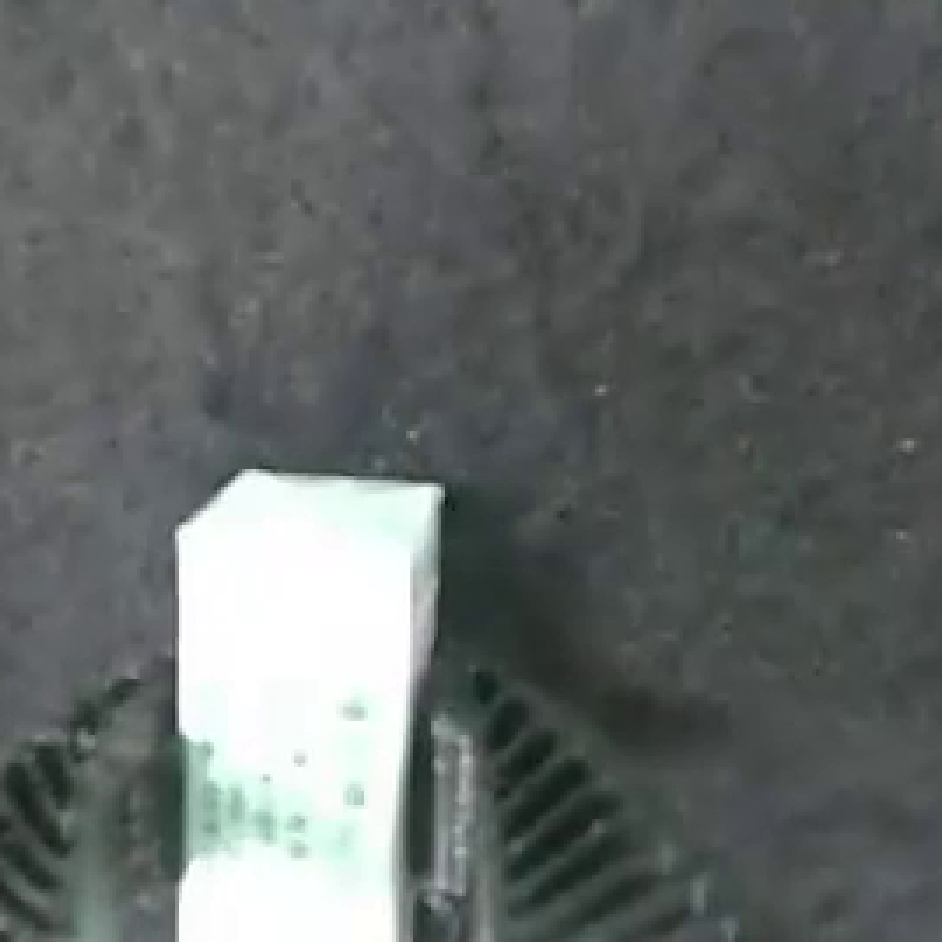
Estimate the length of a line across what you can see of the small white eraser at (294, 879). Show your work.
Real span ≈ 1.8 cm
Edges: (182, 874), (406, 885)
Apparent span = √((406 - 182)² + (885 - 874)²) = 224 px
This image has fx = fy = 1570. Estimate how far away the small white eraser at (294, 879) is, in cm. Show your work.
Depth = focal length × real span / apparent span = 1570 × 1.8 / 224 = 12.6 cm
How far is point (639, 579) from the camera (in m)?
0.124
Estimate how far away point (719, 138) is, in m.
0.115
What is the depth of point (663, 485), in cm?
12.2
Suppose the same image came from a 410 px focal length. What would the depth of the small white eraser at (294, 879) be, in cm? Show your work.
Depth = focal length × real span / apparent span = 410 × 1.8 / 224 = 3.3 cm
